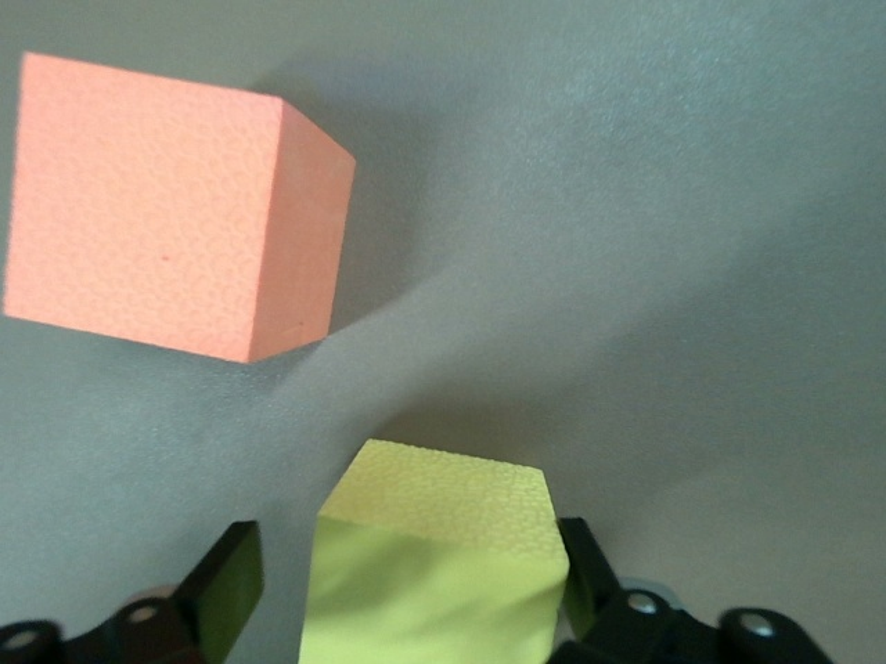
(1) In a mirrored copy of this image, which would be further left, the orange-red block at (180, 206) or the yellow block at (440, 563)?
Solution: the yellow block
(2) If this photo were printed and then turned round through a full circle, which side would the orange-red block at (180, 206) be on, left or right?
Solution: left
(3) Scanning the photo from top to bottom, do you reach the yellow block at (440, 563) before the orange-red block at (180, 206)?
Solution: no
